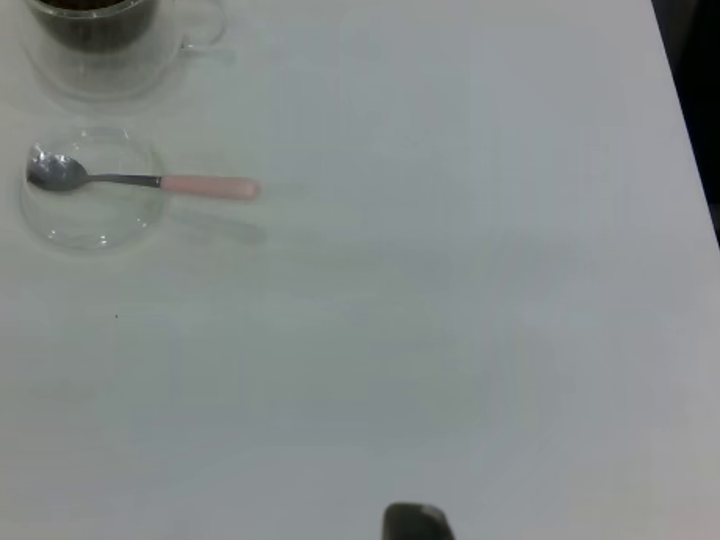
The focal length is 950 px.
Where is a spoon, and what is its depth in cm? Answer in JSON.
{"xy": [52, 172], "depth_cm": 56.0}
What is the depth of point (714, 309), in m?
0.517
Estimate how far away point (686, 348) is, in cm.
50.6
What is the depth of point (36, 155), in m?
0.566
